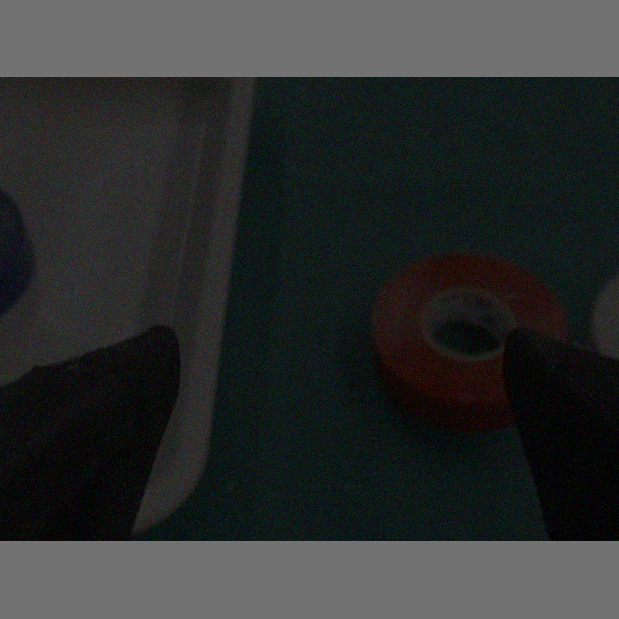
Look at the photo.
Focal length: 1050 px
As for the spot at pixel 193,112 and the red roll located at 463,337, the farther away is the spot at pixel 193,112.
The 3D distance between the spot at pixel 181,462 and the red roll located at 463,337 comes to 13.6 centimetres.
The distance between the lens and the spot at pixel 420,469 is 38.5 centimetres.
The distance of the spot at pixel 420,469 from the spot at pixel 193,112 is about 22.6 centimetres.
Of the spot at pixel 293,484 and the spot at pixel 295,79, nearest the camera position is the spot at pixel 293,484.
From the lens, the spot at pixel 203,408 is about 35.8 centimetres away.
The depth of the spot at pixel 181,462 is 34.1 centimetres.
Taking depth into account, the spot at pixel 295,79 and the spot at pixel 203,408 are 23.0 centimetres apart.
